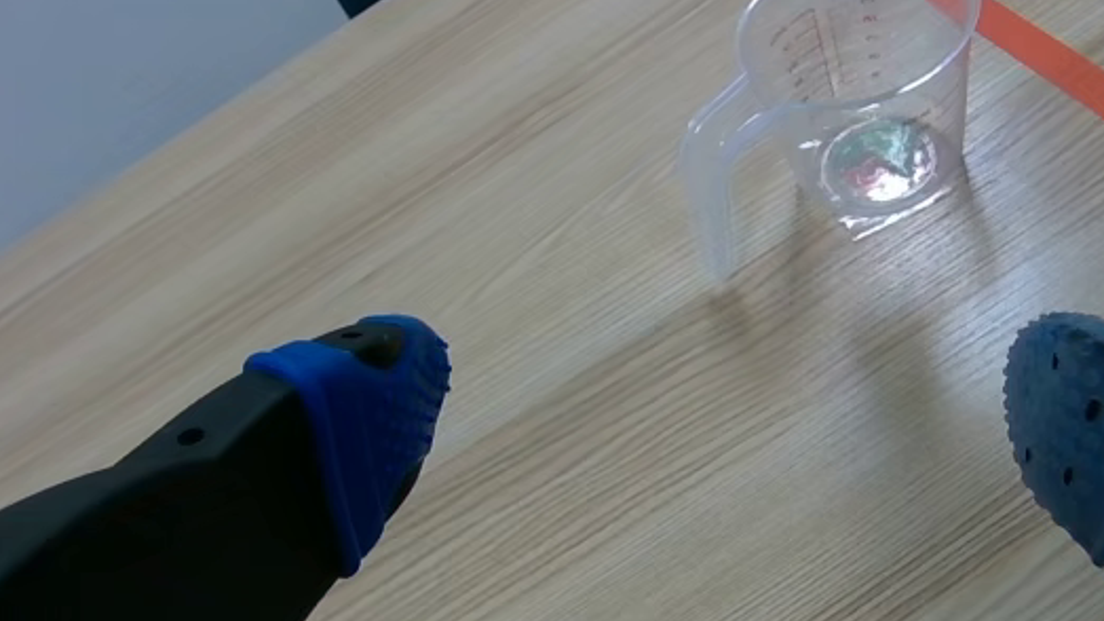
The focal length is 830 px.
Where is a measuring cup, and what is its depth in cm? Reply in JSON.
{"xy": [853, 53], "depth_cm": 37.4}
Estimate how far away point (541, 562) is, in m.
0.343
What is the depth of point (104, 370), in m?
0.501
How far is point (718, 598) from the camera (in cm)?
31.1
